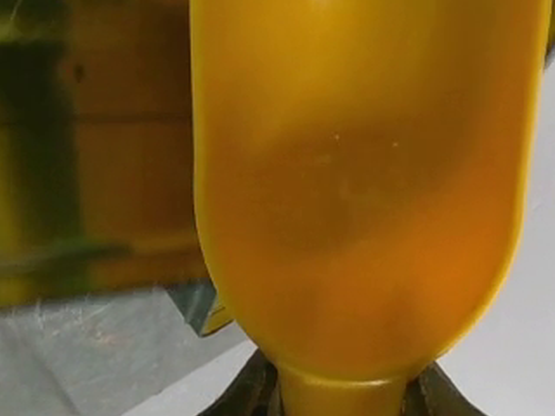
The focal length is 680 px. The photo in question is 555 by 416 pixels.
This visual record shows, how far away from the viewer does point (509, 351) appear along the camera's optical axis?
69.9 cm

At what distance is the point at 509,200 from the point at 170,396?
725 millimetres

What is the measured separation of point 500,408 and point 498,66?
719 millimetres

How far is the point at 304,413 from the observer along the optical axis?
11.9 centimetres

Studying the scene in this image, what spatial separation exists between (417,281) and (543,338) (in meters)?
0.604

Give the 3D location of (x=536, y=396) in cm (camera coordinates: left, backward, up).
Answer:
(-27.9, -69.2, -20.2)

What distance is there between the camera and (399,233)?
0.112m

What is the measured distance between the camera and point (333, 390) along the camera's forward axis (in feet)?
0.383

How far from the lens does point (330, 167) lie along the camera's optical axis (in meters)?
0.110

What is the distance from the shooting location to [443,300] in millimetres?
113

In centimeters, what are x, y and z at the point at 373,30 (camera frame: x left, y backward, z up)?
(-1.5, -10.4, 2.7)

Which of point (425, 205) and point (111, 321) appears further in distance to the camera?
point (111, 321)

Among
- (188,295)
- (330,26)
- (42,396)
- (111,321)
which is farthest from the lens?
(42,396)

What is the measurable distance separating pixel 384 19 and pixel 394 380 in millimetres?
60

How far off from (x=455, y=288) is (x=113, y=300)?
35.4cm

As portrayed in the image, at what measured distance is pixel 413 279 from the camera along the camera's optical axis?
113 millimetres

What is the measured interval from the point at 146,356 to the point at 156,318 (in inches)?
3.71

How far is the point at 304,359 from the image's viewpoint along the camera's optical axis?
117 millimetres

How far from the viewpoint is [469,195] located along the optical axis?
0.363 feet

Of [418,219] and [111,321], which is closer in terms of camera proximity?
[418,219]

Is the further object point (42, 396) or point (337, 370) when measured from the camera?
point (42, 396)

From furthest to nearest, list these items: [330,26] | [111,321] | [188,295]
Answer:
[111,321] → [188,295] → [330,26]

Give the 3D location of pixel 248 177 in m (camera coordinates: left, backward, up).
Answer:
(0.004, -0.113, 0.005)
